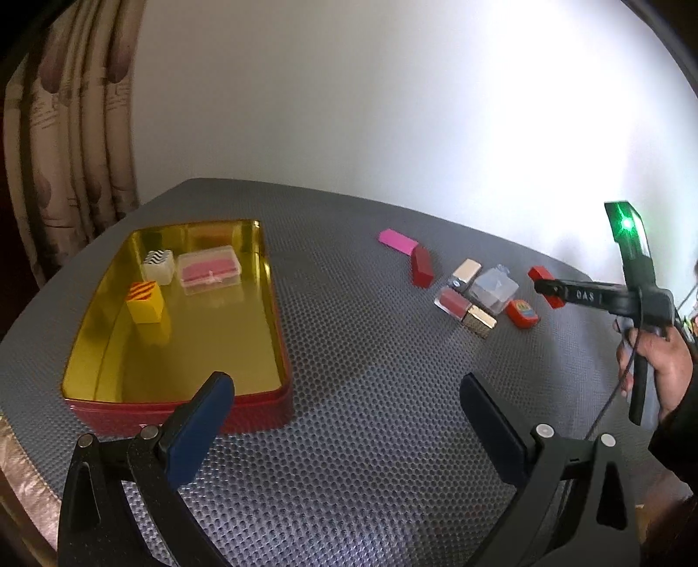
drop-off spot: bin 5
- So how far away from us is the dark red bar near (421, 267) in this picture in m? No need to be exact. Just the number.
= 0.37
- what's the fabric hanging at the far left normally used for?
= covering a window
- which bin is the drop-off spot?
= bin 5
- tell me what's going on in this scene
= a grey textured surface has a shiny gold-lined tray on the left and a scattered group of little blocks and clear containers on the right. someone's hand on the right is holding a black device with a green light, with a red block at its tip. two dark gripper fingers reach in from the bottom.
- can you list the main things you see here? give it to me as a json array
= ["tray", "blocks", "clear plastic containers", "table", "curtain", "hand", "handheld device", "gripper fingers"]
- Now find how far the pink block near (398, 240) is from the pink insert near (207, 271). I need it in m. No need to be exact. Just the number.
= 0.30
